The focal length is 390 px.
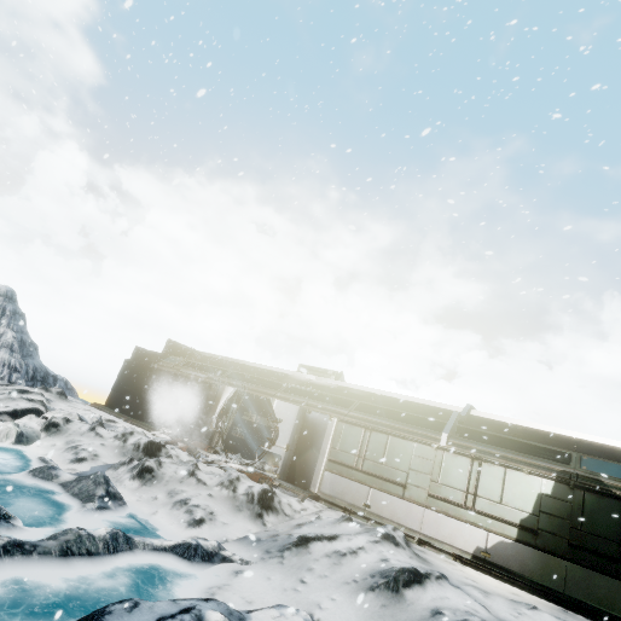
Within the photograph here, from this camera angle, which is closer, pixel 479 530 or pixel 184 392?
pixel 479 530

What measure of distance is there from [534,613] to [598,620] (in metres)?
2.33

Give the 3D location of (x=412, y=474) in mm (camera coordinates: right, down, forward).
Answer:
(3231, 5219, 12004)

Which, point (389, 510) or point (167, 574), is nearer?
point (167, 574)

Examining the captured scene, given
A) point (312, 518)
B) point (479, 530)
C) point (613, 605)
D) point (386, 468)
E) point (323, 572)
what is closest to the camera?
point (323, 572)

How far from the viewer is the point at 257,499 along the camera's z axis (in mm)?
10939

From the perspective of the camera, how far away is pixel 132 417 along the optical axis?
1965cm

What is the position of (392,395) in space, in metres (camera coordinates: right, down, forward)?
(3.57, 3.80, 16.65)

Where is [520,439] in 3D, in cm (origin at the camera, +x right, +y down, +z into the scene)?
(659, 410, 1189)

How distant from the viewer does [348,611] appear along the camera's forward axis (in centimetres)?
690

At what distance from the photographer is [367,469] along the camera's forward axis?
1278 centimetres

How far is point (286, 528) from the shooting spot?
10.4m

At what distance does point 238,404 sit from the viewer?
1720 centimetres

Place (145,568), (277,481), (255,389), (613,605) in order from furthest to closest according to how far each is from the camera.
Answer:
(255,389) → (277,481) → (613,605) → (145,568)

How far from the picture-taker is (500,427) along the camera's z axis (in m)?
13.5

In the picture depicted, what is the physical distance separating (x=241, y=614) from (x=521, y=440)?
9671 millimetres

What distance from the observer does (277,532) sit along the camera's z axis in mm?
10056

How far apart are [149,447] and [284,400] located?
5.30m

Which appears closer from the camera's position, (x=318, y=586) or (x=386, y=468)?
(x=318, y=586)

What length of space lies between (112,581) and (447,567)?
783cm

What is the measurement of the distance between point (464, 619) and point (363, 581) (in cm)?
203

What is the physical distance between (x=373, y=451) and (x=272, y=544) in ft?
16.4

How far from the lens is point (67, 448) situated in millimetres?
12560
